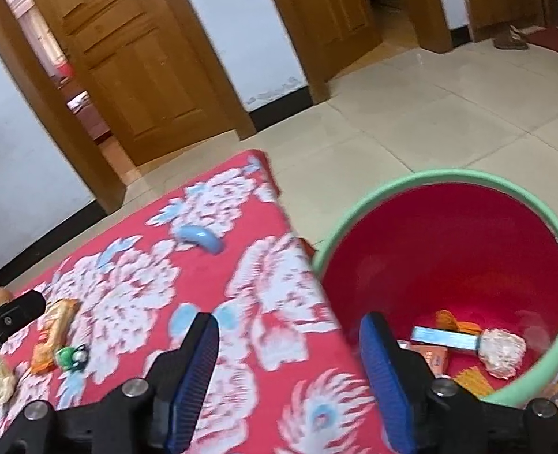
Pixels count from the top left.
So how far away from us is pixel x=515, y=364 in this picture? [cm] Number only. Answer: 34.1
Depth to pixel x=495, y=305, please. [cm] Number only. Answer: 39.0
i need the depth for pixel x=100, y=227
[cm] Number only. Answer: 185.5
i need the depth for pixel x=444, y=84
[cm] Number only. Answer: 154.6
